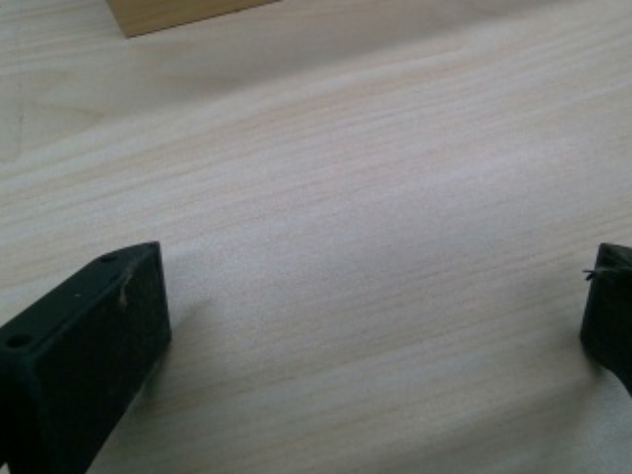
Query: How far does the camera sit from pixel 245,186? Tell me briefly.
Result: The camera is 11.5 cm from pixel 245,186.
Query: How much distance lies between pixel 313,392 and pixel 295,157, point to point? Tell me briefly.
Result: Roughly 6.2 cm.
Query: Depth estimate for pixel 585,395, please. Tell me briefly.
Result: Roughly 8.8 cm from the viewpoint.
Query: does pixel 313,392 sit further than 6 cm away from the lens
Answer yes or no.
Result: Yes.
Query: Work out how far pixel 115,372 is from the camera's viewpoint. Tell me briefly.
Result: It's 7.1 cm away.
Query: How much distance separates the camera from pixel 425,297? Tell me briefly.
Result: Roughly 9.9 cm from the viewpoint.
Query: Where along the depth axis is pixel 103,72, counting from the camera? Tell me briefly.
Result: It's roughly 13.7 cm from the lens.
Query: I'd like to know the distance between pixel 585,395 and pixel 425,297. Tell me briefly.
Result: It comes to 3.9 cm.
